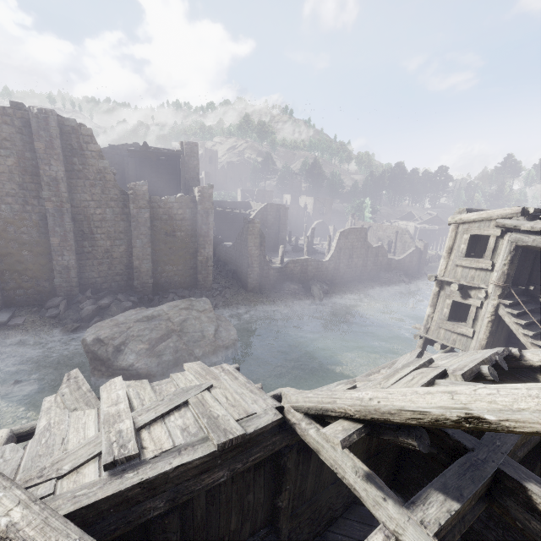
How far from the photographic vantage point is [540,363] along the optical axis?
568 cm

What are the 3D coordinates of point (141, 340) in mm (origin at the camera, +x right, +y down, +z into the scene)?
(-6877, 3720, 14430)

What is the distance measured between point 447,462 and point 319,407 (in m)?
2.74

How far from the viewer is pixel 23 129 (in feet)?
55.2

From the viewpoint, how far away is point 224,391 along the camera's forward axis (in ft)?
19.4

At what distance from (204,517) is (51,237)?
808 inches

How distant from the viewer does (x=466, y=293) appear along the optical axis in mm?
11211

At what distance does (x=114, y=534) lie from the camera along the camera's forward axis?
12.0ft

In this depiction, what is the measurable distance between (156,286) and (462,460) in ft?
73.9

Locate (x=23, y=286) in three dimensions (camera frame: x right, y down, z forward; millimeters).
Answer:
(-17067, 1079, 18672)

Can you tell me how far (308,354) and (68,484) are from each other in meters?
16.6

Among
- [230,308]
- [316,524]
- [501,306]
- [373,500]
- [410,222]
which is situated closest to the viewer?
[373,500]

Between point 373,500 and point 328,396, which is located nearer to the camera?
point 373,500

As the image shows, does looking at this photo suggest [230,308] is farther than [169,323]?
Yes

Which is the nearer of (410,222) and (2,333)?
(2,333)

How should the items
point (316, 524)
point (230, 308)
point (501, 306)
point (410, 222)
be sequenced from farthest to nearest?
point (410, 222) > point (230, 308) > point (501, 306) > point (316, 524)

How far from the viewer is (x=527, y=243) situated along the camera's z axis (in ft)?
30.3

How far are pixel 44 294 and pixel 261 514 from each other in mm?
21340

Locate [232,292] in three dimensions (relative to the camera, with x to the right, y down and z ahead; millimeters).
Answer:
(-3694, 2200, 26562)

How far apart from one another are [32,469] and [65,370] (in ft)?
44.3

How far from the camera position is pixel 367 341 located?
71.1ft

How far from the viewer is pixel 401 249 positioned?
4431cm

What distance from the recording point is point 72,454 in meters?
4.11
